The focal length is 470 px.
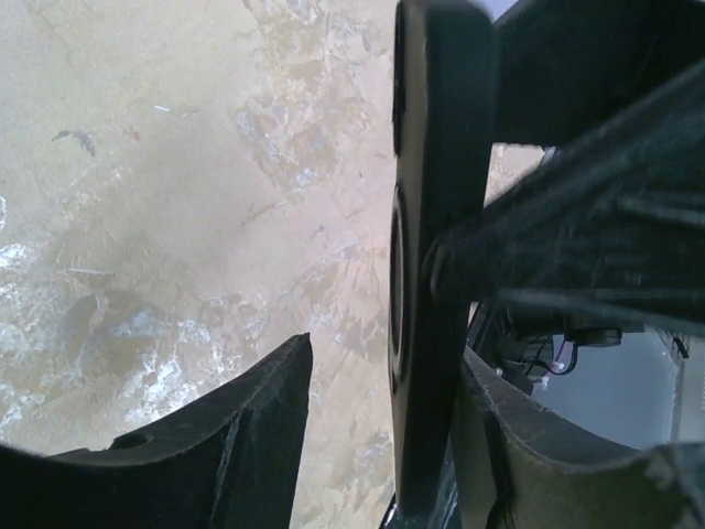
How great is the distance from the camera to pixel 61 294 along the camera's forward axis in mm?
267

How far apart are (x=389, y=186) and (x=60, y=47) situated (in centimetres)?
25.9

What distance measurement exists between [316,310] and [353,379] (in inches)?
2.50

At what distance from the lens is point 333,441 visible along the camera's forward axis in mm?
357

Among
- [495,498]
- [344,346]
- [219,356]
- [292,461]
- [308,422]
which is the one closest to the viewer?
[495,498]

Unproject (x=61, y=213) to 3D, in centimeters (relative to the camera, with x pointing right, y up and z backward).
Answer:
(-15.7, 2.8, -27.3)

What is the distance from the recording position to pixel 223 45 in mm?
355

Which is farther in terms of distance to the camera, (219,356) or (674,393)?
(674,393)

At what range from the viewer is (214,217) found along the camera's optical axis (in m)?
0.328

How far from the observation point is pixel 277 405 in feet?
0.339

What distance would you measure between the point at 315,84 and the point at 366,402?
268mm

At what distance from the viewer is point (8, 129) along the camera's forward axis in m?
0.265

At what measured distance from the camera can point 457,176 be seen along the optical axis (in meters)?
0.082

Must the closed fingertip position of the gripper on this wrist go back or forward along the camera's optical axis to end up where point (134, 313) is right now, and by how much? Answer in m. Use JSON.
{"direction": "forward", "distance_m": 0.140}

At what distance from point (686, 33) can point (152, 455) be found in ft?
0.539

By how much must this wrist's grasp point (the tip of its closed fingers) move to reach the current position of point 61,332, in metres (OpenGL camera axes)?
(-0.160, -0.010, -0.116)

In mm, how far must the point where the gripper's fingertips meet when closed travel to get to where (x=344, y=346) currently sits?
233

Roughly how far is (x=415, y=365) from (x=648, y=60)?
123 millimetres

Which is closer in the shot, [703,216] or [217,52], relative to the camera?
[703,216]

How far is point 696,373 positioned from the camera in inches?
36.72

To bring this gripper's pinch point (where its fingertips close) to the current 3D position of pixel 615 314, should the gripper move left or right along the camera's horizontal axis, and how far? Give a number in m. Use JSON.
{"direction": "right", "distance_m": 0.044}

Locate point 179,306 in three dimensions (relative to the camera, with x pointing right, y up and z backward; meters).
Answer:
(-0.106, -0.026, -0.304)

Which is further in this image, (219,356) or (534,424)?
(219,356)

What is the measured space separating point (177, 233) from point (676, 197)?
0.287m

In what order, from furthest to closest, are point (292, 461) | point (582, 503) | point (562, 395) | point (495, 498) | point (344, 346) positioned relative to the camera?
point (562, 395), point (344, 346), point (292, 461), point (495, 498), point (582, 503)

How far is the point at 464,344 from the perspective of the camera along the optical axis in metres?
0.104

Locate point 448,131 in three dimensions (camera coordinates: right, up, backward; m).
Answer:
(0.016, 0.022, -0.077)
